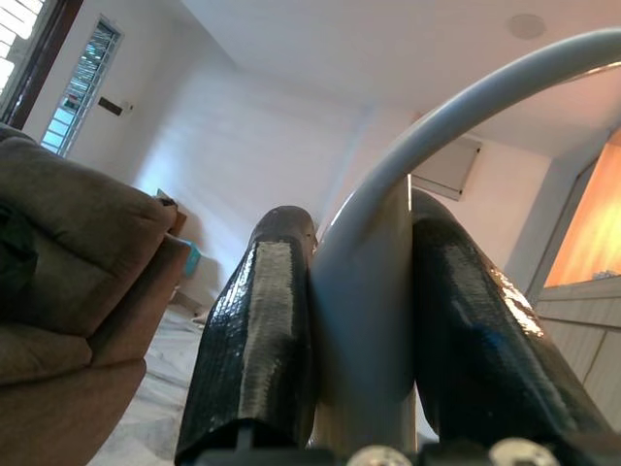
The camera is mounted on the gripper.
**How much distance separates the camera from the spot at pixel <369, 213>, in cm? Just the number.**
6.5

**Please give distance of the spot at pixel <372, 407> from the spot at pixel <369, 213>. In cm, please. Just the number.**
3.5

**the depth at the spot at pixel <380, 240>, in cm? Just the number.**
6.5

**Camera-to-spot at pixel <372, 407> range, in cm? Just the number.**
7.1

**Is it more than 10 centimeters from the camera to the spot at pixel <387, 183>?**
No.

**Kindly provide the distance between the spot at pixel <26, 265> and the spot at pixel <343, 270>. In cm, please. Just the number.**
101.8

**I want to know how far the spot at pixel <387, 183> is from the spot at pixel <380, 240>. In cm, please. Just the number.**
0.9

